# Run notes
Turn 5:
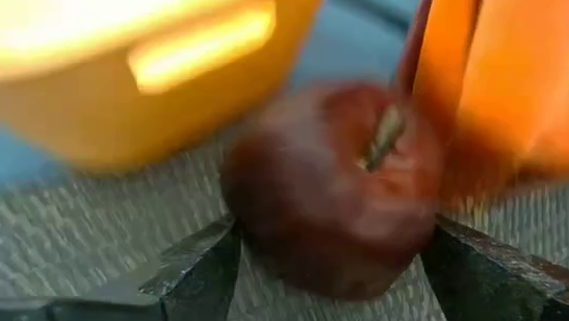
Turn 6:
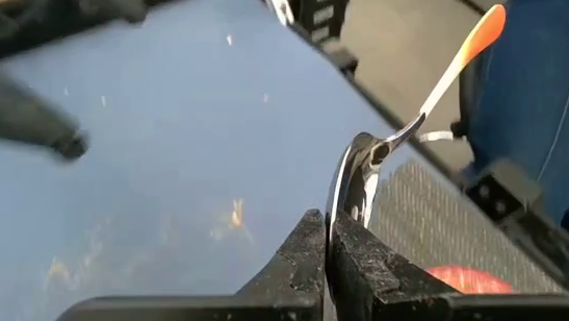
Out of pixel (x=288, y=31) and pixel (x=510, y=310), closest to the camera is pixel (x=510, y=310).
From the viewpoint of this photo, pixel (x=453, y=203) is 12.4in away.
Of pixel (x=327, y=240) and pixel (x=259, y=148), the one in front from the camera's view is pixel (x=327, y=240).
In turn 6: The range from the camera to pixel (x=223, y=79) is 15.0in.
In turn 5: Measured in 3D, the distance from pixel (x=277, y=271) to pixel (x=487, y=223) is 4.9in.
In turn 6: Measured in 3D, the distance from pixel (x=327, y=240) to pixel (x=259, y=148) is 10.1in.
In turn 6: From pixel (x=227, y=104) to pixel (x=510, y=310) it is 13.8in.
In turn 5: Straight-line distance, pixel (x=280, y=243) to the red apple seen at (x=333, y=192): 0.9in.
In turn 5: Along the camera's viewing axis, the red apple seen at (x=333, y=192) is 3.2in out.
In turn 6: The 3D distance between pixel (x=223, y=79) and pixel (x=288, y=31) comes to 4.6in.
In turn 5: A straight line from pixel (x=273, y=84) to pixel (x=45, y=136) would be 3.7in long.
